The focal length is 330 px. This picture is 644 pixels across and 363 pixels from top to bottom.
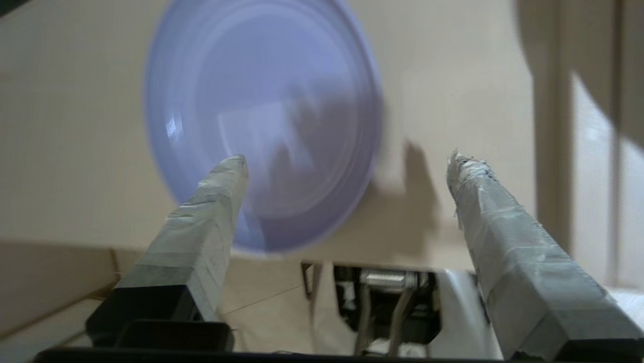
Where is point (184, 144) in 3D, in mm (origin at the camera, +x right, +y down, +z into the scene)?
(-117, -32, 270)

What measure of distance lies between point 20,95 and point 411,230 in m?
0.448

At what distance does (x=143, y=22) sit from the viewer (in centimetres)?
26.2

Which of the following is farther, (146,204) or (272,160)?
(146,204)

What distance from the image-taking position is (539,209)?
175 mm

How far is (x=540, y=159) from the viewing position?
0.556 ft

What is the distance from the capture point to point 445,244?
0.204 metres

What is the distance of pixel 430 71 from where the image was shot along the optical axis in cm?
18.4

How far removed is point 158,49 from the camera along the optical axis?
24.6 centimetres

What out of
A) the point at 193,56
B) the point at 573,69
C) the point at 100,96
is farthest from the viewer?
the point at 100,96

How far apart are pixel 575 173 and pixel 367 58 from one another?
121 mm

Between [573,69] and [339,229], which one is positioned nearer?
[573,69]

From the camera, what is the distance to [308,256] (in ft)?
0.810

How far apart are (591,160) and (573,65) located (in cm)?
4.2

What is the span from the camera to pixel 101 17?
0.921 ft

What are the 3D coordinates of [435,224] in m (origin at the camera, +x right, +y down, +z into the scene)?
(0.070, 0.026, 0.204)

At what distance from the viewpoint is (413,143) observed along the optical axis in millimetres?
198

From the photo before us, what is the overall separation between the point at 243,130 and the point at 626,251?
0.764 ft

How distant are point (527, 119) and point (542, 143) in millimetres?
15

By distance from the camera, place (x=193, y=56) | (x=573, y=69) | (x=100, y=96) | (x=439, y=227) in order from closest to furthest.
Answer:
(x=573, y=69) → (x=439, y=227) → (x=193, y=56) → (x=100, y=96)

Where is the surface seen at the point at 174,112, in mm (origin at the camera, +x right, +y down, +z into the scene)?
(-124, -59, 267)

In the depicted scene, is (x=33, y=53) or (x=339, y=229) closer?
(x=339, y=229)

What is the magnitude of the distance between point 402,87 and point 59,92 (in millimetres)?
353
